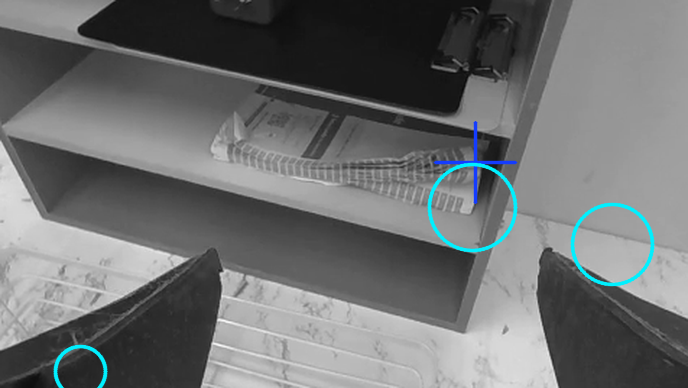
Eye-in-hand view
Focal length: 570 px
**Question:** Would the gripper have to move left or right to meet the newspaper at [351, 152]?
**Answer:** left

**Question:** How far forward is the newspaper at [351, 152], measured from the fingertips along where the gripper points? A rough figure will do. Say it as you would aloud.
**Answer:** thirty centimetres

